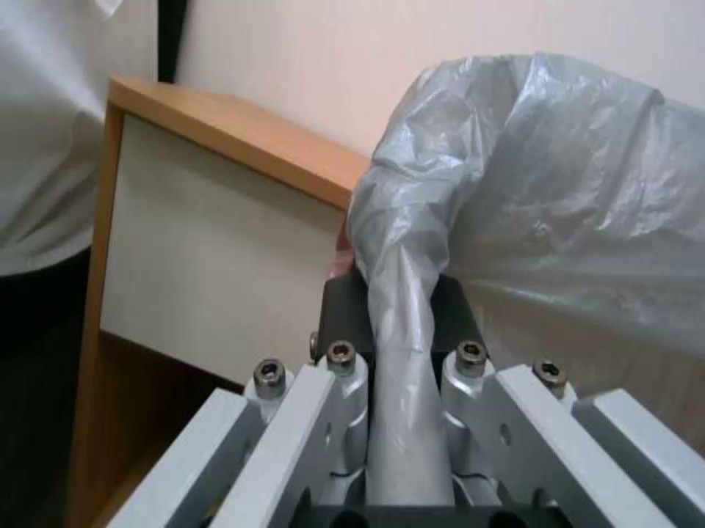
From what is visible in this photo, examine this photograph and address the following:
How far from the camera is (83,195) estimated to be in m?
0.369

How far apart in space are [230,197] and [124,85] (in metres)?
0.094

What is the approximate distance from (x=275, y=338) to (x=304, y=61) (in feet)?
1.299

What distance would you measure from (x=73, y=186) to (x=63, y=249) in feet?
0.155

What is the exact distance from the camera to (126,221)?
290mm

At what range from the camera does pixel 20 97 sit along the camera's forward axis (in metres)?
0.272

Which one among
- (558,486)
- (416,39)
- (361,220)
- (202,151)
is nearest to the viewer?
(558,486)

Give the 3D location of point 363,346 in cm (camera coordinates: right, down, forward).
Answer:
(0.3, 1.9, 10.8)

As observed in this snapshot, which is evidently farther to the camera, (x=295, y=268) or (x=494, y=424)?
(x=295, y=268)

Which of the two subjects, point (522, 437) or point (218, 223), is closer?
point (522, 437)

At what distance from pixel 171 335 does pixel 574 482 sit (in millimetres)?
318

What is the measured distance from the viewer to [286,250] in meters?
0.293

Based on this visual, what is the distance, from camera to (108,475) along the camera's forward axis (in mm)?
411

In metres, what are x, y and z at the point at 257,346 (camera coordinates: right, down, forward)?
(-0.084, 0.054, 0.312)

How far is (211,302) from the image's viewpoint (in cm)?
30.4

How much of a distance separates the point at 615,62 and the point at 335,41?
45.3 cm

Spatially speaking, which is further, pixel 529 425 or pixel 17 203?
pixel 17 203

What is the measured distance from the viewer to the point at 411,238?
11.7cm

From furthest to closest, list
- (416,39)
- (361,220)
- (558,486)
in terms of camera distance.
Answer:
1. (416,39)
2. (361,220)
3. (558,486)

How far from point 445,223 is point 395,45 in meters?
0.518

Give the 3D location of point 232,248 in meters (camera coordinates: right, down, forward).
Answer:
(-0.099, -0.009, 0.293)

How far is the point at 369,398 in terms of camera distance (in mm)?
105

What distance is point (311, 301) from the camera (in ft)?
0.994
